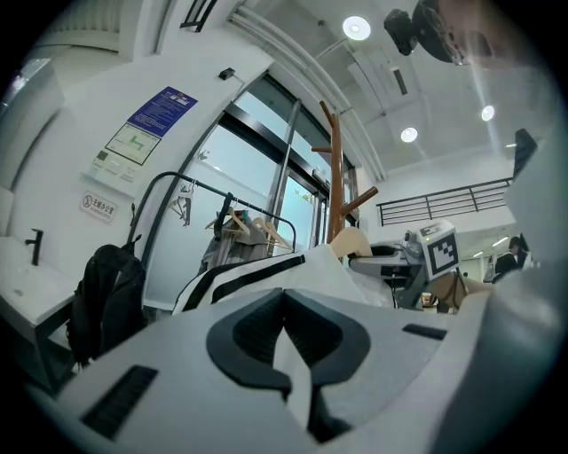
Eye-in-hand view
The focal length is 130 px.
what is distance between the spot at [281, 116] and the spot at [363, 143]
(Unit: m) No need to be exact. Use a full sentence. The spot at [281, 116] and the spot at [363, 143] are 2.8 meters apart.
The spot at [361, 254] is how far from the camera? (Unit: m) No need to be exact. Use a full sentence. The spot at [361, 254] has a depth from the camera of 0.2 meters.
How far is the spot at [319, 161] from me, looking through this camera? (Unit: m) No need to be exact. Use a full sentence. Measured from the camera, the spot at [319, 161] is 2.5 meters away.
From the camera's point of view, is the spot at [169, 237] or the spot at [281, 116] farther away? Use a full sentence. Comparing the spot at [281, 116] with the spot at [169, 237], the object at greater depth is the spot at [281, 116].
which is nearer, the spot at [363, 143] or the spot at [323, 176]
Use a full sentence. Of the two, the spot at [363, 143] and the spot at [323, 176], the one nearest the camera is the spot at [323, 176].
